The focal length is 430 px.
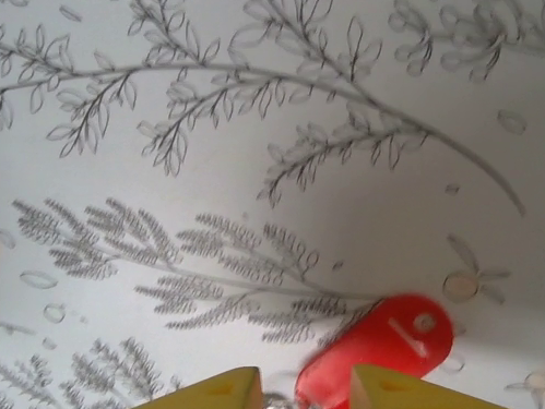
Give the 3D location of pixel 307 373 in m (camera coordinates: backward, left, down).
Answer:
(-0.119, -0.010, 0.048)

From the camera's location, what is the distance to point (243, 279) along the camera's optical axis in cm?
11.7

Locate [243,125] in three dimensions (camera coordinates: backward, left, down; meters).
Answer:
(-0.107, 0.007, -0.019)

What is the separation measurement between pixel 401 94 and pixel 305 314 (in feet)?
0.20

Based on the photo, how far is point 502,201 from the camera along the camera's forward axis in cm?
9.8

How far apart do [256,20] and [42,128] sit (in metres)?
0.06

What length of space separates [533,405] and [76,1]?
0.16 metres

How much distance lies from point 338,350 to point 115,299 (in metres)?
0.07

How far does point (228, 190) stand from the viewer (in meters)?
0.11

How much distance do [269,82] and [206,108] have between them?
0.02 metres

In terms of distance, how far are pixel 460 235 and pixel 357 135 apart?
0.04 metres

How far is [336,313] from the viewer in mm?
114

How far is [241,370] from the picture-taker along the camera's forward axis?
0.09 meters

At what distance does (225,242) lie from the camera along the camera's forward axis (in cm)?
11.5

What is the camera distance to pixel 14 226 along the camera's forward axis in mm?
128

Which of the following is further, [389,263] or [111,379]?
[111,379]

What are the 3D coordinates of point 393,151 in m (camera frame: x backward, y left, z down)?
(-0.101, -0.029, -0.013)

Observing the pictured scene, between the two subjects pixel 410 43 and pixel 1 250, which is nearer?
pixel 410 43

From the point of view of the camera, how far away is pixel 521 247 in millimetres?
100

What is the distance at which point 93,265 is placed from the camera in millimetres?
126
